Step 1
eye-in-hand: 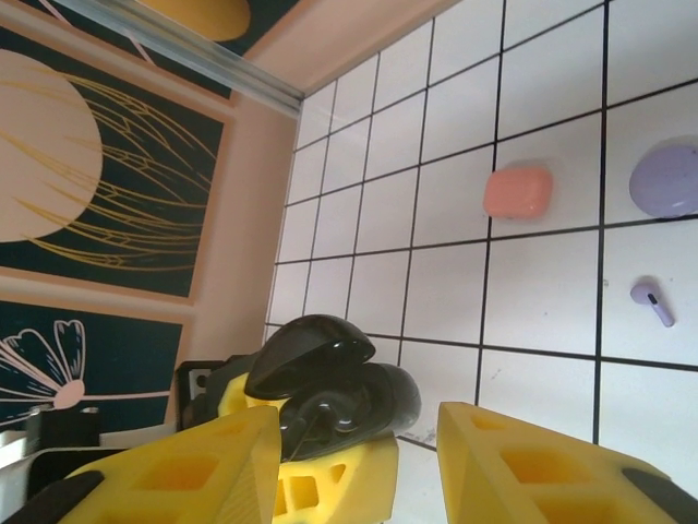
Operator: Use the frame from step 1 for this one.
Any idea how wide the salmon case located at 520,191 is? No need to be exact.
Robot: The estimated width of the salmon case located at 520,191 is 6 centimetres.
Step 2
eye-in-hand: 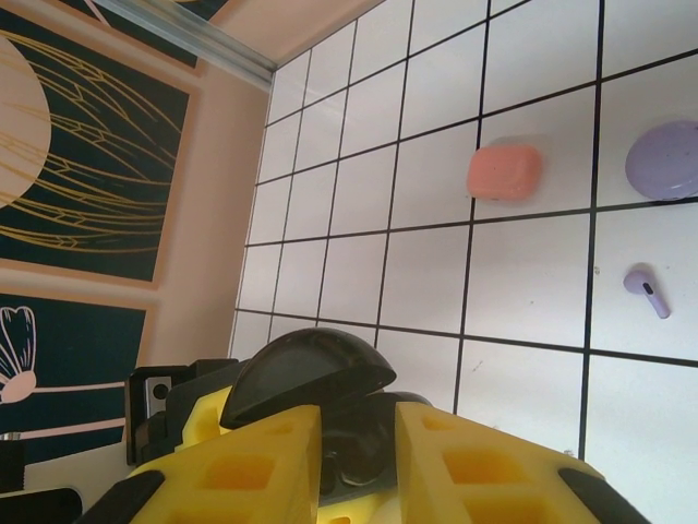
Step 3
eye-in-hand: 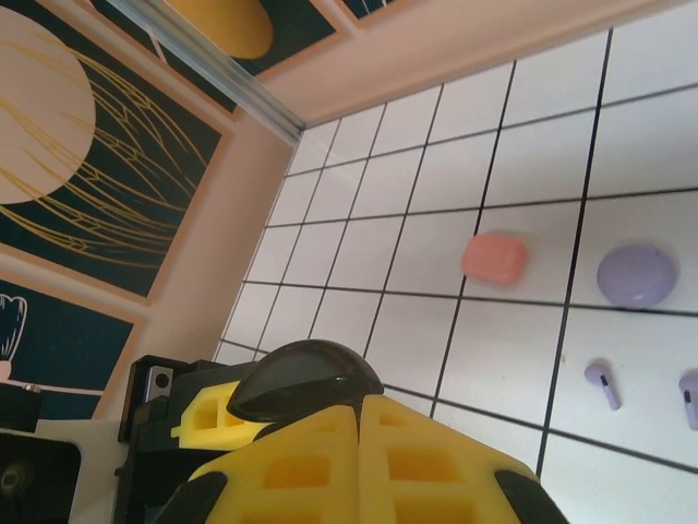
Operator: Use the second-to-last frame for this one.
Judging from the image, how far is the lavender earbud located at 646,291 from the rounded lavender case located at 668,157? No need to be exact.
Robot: Measured in 3D, the distance from the lavender earbud located at 646,291 to the rounded lavender case located at 668,157 is 8 centimetres.
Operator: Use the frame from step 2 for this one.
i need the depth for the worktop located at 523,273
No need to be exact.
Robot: The estimated depth of the worktop located at 523,273 from the camera is 34 centimetres.
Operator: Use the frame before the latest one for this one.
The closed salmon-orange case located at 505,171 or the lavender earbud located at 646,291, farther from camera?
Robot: Of the two, the closed salmon-orange case located at 505,171 and the lavender earbud located at 646,291, the farther is the closed salmon-orange case.
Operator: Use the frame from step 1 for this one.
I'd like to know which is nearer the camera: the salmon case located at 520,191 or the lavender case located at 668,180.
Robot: Measured from the camera, the closer of the salmon case located at 520,191 and the lavender case located at 668,180 is the lavender case.
